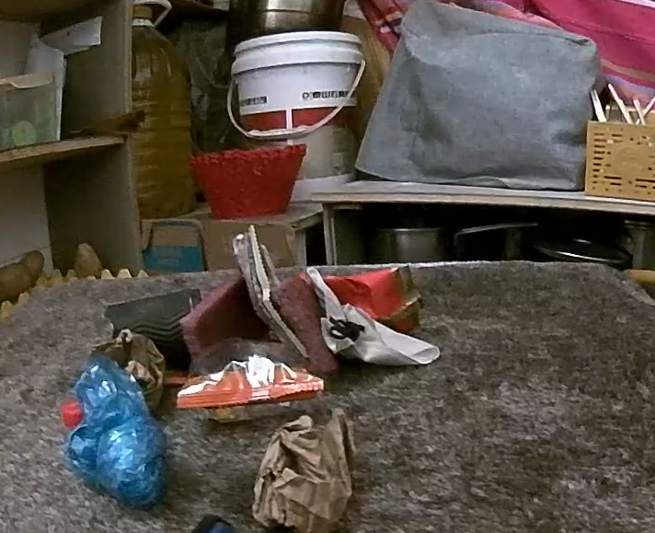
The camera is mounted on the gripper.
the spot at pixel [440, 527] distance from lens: 21.7 cm
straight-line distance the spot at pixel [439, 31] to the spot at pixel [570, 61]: 26.5 cm
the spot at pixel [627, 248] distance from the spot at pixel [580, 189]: 18.7 cm
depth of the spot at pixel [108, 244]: 107.3 cm
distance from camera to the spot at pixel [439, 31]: 103.2 cm
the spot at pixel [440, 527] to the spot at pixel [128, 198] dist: 95.3 cm
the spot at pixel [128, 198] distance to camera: 103.2 cm
